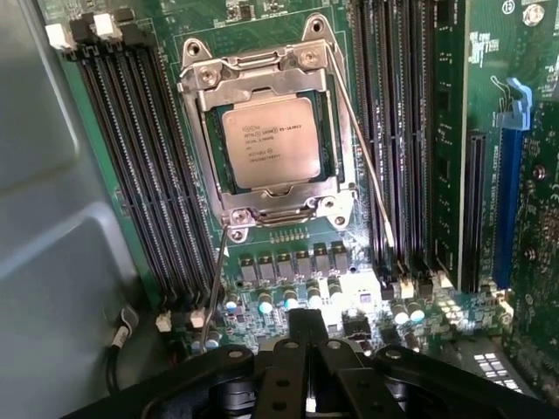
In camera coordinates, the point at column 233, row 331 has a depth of twenty-two centimetres.
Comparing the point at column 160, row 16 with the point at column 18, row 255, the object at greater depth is the point at column 160, row 16.
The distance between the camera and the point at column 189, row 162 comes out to seventeen centimetres.
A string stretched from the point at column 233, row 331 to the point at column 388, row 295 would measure ten centimetres.
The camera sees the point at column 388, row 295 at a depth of eighteen centimetres.
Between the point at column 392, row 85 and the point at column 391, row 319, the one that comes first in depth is the point at column 392, row 85.
